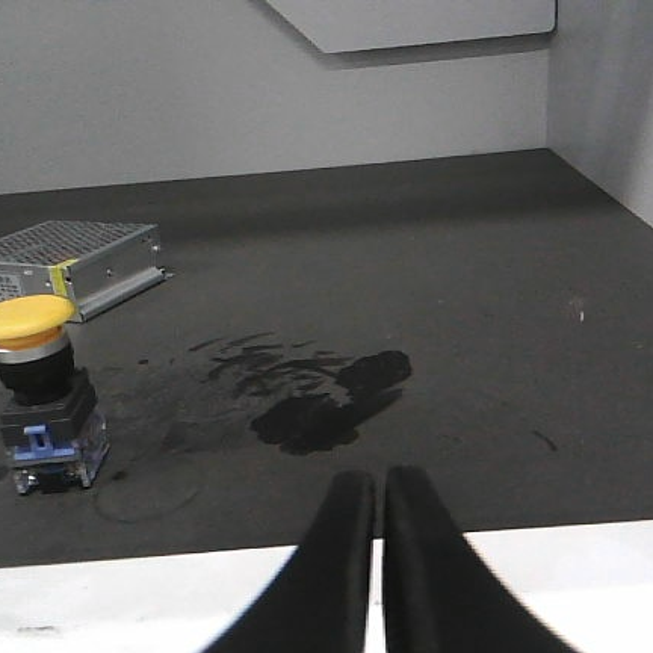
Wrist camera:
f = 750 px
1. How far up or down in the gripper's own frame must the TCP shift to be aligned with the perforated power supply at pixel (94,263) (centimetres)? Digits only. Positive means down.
6.4
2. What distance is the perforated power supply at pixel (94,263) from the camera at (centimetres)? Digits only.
51.2
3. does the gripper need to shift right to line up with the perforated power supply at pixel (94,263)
No.
